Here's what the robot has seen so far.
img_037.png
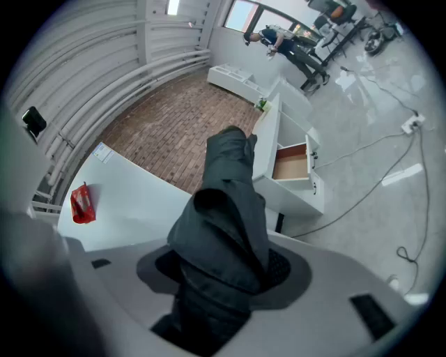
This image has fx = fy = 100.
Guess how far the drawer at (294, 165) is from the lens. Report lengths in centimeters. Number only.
68.6
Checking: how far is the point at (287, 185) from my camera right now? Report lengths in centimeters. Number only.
59.5
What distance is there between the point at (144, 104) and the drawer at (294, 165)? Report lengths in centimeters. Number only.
194.8
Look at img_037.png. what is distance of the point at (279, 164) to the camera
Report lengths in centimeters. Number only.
78.3
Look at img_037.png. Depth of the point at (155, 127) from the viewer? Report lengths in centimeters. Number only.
105.2
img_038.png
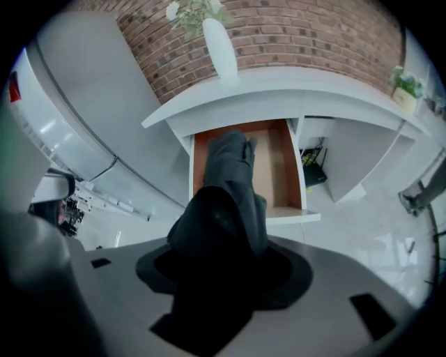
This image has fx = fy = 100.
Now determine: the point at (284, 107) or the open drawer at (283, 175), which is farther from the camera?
open drawer at (283, 175)
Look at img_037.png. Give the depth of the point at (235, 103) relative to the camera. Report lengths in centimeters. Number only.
165.3
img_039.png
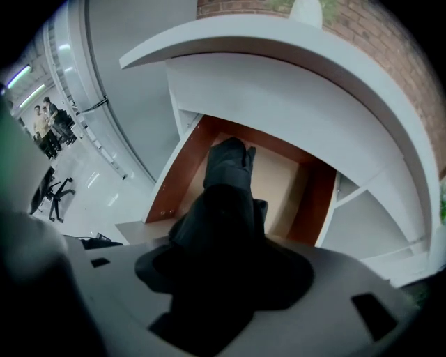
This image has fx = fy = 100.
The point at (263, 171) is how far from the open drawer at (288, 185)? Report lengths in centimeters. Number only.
7.2
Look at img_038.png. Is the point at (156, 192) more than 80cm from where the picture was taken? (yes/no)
no
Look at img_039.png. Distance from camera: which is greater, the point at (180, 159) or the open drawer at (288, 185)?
open drawer at (288, 185)
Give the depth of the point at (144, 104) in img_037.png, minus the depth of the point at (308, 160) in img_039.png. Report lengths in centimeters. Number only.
88.8
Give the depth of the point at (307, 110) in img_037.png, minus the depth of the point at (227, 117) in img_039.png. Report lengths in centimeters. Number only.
123.0
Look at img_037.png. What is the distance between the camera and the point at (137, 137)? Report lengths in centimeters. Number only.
94.8
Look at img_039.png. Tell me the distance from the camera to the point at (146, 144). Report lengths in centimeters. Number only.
39.6
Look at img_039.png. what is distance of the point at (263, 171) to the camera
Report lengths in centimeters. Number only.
25.2
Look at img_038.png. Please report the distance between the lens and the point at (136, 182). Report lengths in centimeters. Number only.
39.6
